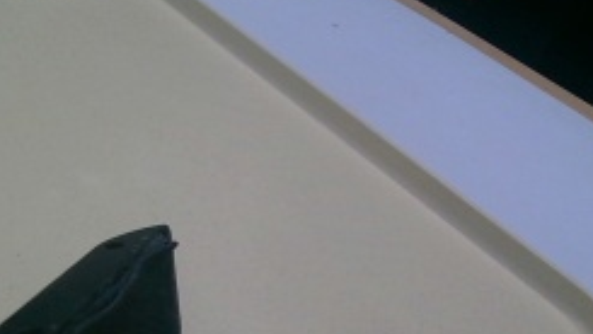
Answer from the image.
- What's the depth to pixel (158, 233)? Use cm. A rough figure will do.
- 9cm.
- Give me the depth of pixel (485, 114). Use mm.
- 347mm.
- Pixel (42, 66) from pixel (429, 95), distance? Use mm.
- 222mm.
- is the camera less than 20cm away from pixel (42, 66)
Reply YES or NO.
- NO.
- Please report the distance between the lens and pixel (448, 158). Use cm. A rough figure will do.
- 29cm.
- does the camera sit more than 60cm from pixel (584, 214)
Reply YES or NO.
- NO.
